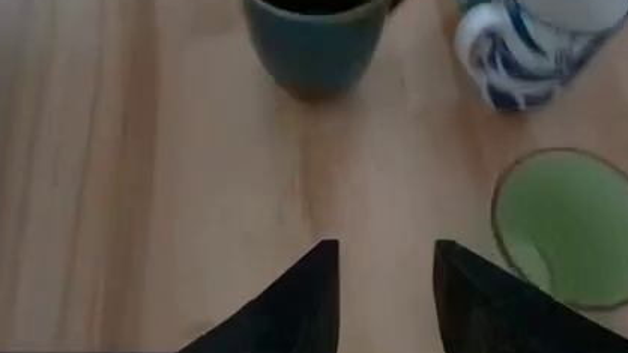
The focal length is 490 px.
Pixel (519, 233) is it farther from camera than pixel (305, 307)?
yes
Estimate the camera's range to pixel (229, 199).
Looking through the camera, pixel (229, 199) is about 35.6cm away.
Between pixel (553, 322) and pixel (251, 14), what's the distance?
The distance from pixel (553, 322) to pixel (251, 14) is 28.3cm.
what is the distance from camera to pixel (74, 11) minus the distance to pixel (553, 322)
From the viewpoint, pixel (74, 11) is farther than pixel (553, 322) by approximately 37.1cm.
